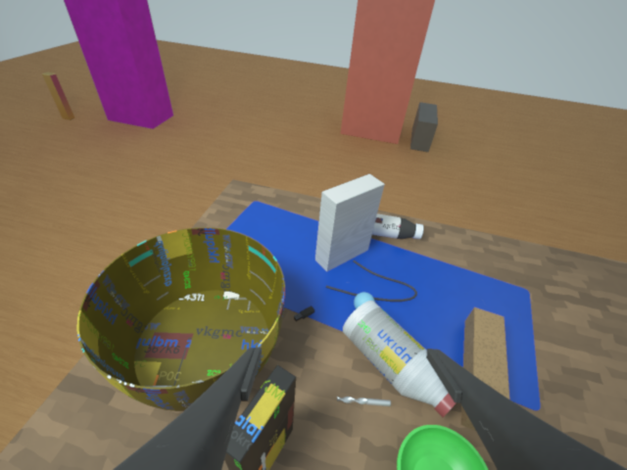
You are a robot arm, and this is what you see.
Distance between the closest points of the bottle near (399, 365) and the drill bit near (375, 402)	16 mm
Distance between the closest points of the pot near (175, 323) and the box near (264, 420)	38 mm
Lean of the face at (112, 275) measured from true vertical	2°
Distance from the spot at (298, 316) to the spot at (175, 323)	186 mm
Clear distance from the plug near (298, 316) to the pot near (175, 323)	37 mm
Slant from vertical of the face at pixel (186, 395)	3°
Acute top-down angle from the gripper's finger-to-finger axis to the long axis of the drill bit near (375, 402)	3°
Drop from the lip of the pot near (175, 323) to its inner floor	119 mm
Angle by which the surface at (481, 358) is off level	0°
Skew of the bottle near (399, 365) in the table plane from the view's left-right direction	51°
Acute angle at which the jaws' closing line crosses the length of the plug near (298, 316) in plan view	36°
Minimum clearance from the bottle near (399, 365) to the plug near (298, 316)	61 mm
